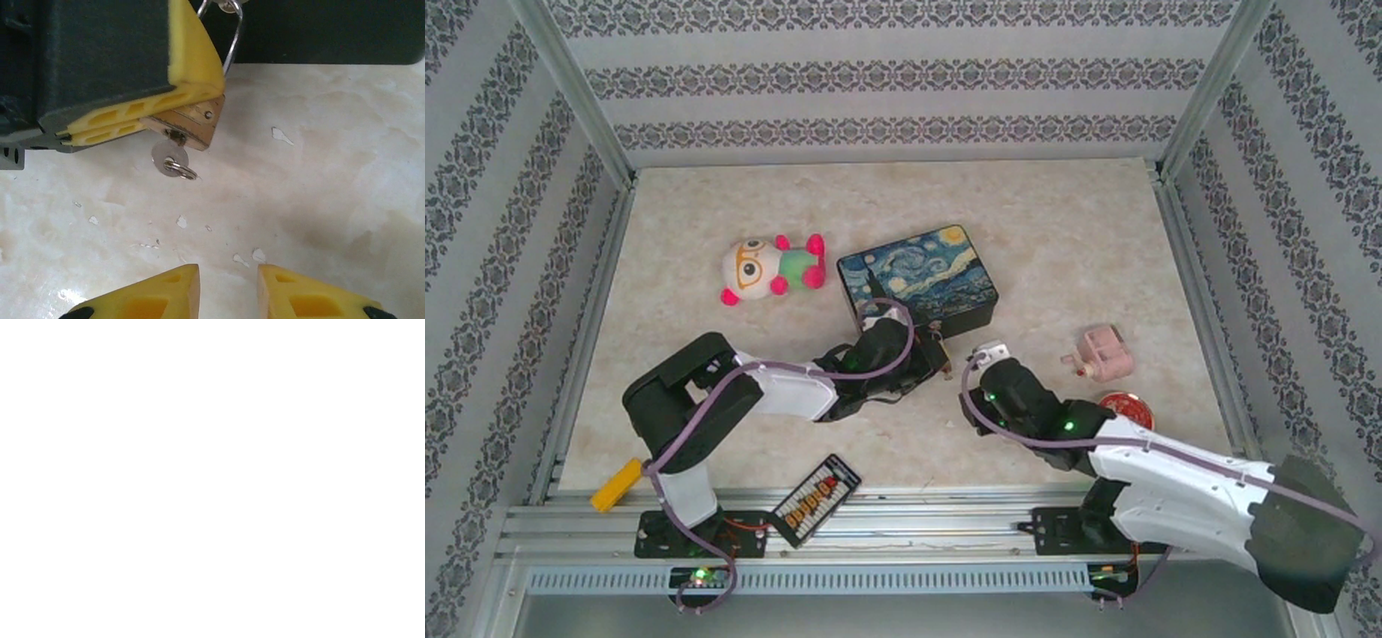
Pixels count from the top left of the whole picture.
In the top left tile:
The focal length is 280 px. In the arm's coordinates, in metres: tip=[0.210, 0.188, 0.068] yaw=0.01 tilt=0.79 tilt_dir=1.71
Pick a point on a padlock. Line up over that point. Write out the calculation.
Padlock: pixel (190, 124)
Where the gripper would land: (243, 274)
Gap right in the image: about -0.014 m
Gap up in the image: about 0.058 m
Image right, in the arm's axes = (cos(yaw), sin(yaw)) = (cos(0.01), sin(0.01)) = (1.000, 0.010)
Image up, in the arm's axes = (-sin(yaw), cos(yaw)) = (-0.010, 1.000)
Move = gap right * image right + gap up * image up = -0.014 * (1.000, 0.010) + 0.058 * (-0.010, 1.000) = (-0.015, 0.058) m
Target = tip + move = (0.210, 0.188) + (-0.015, 0.058) = (0.195, 0.246) m
Distance to move = sqrt((-0.015)^2 + 0.058^2) = 0.060 m
Lined up before the move (within 0.02 m)? 0.060 >= 0.02, so no
